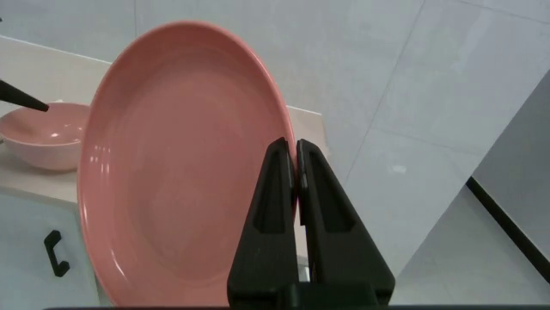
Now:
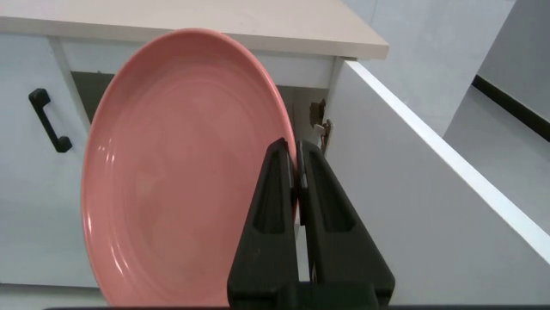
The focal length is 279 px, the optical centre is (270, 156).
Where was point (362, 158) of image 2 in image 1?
out of view
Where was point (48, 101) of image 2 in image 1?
[59, 239]
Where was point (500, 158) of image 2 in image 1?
[476, 267]
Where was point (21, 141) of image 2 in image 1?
[27, 257]
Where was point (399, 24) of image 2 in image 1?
[387, 149]
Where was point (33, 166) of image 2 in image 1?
[32, 272]
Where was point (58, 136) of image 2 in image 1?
[59, 262]
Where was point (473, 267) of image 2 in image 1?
out of view
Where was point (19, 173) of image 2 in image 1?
[18, 274]
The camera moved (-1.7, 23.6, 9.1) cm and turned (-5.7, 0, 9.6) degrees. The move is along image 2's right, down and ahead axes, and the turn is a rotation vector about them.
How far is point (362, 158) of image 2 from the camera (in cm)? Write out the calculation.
Same point in image 1: out of view, so can't triangulate
Estimated depth: about 31.4 cm
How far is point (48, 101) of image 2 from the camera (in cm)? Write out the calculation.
Same point in image 1: (59, 239)
Lens distortion: small
With the camera's turn undone = (59, 239) rotated by (5.7, 0, -9.6) degrees = (79, 242)
Disparity in y = 242 - 101 = 141 px
Pixels from centre = 242 - 156 = 86 px
Depth = (focal length * move down - pixels from centre * move ahead) / disparity = (279 * 23.6 - 86 * 9.1) / 141 = (6584.4 - 782.6) / 141 = 5801.8 / 141 = 41.1 cm
